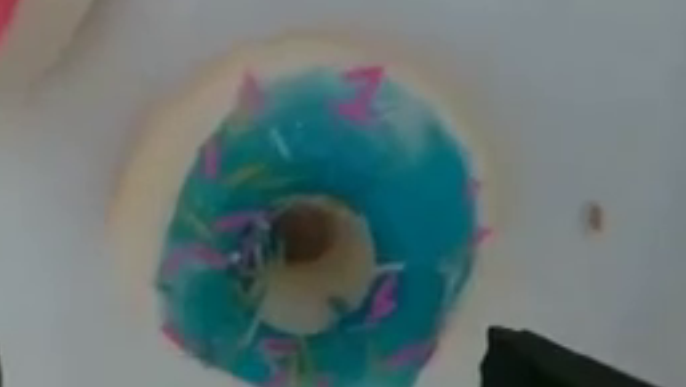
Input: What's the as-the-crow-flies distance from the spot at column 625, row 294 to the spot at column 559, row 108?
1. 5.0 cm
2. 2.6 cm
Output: 2
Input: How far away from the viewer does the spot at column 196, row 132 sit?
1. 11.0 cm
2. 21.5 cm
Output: 1
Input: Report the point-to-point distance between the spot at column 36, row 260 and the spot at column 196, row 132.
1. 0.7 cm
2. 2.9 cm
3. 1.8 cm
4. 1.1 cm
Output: 2
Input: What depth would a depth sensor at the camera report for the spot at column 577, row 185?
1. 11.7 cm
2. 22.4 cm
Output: 1
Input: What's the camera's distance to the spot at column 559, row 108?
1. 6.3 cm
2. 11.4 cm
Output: 2
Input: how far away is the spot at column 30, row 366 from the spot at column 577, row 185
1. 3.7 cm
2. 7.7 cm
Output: 2
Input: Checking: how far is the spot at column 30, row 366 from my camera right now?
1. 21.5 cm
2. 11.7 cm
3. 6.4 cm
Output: 2
